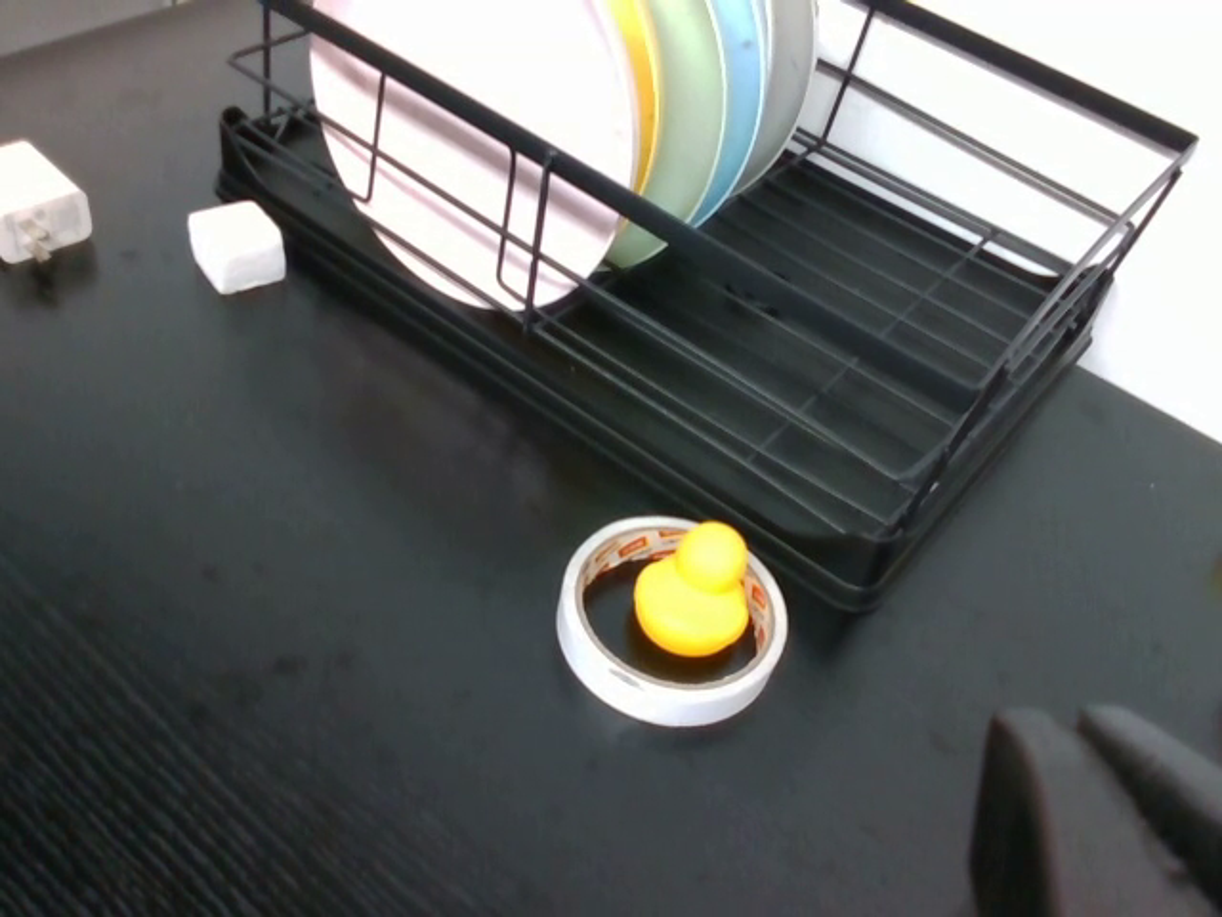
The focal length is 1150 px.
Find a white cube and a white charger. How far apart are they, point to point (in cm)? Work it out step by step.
White cube: pixel (235, 237), depth: about 56.9 cm
White charger: pixel (44, 209), depth: about 55.6 cm
Gap across the image: about 8.7 cm
Depth gap = 56.9 - 55.6 = 1.3 cm
Distance = sqrt(gap across the image^2 + depth gap^2) = sqrt(8.7^2 + 1.3^2) = 8.8 cm
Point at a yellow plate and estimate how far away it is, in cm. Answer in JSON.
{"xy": [646, 77], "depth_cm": 50.6}
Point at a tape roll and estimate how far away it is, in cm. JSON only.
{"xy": [659, 702], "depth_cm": 43.5}
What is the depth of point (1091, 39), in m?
0.61
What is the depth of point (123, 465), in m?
0.48
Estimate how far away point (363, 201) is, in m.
0.59
